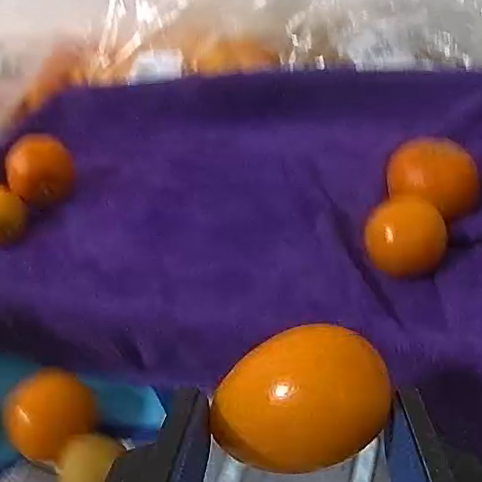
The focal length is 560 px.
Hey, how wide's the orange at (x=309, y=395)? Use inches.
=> 1.4
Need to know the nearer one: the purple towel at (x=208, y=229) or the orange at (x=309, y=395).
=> orange
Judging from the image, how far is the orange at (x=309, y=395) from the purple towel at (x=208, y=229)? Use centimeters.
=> 18.2
